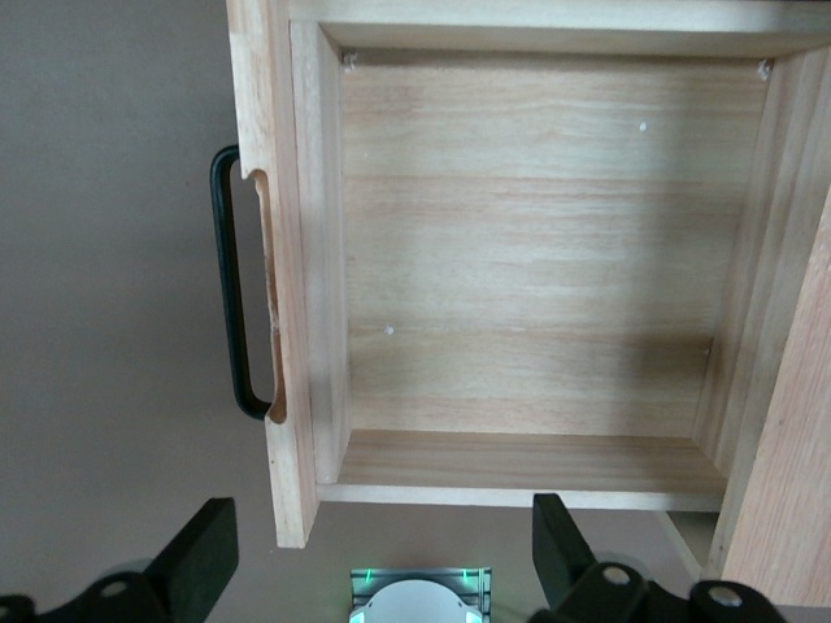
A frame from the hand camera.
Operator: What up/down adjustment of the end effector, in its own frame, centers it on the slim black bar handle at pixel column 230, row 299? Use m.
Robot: Shift 0.041 m up.
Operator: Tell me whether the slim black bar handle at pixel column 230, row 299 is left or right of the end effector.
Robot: Looks like left.
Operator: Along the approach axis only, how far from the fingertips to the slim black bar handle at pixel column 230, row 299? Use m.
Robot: Looks like 0.143 m.
